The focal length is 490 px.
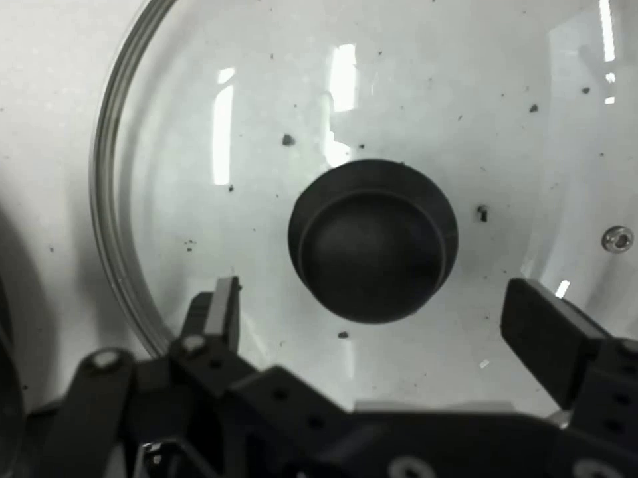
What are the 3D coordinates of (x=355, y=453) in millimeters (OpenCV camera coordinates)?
(5, 33, 76)

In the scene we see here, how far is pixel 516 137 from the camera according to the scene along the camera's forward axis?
8.67 inches

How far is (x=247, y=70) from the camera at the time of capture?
0.226 meters

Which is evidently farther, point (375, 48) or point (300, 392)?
point (375, 48)

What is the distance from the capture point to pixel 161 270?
25.0 centimetres

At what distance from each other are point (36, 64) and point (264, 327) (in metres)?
0.177

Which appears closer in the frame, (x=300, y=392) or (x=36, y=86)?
(x=300, y=392)

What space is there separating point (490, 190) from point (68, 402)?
0.191 m

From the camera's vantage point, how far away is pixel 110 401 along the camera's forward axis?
9.2 cm

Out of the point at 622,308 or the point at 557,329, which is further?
the point at 622,308

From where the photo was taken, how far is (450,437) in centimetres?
9.2

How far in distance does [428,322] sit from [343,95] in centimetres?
11.5

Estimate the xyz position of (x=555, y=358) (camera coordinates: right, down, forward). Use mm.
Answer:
(64, 33, 139)

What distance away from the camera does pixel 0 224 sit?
0.254 m

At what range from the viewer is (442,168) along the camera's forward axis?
226mm

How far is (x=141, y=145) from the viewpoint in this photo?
238 millimetres

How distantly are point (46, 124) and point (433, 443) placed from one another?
24.1 centimetres
